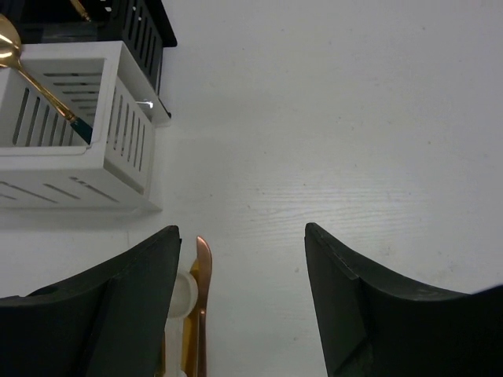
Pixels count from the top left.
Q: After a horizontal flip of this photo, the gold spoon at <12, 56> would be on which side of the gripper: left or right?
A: right
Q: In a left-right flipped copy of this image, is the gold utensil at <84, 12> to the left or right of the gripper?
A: right
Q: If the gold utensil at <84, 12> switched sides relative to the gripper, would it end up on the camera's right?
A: yes
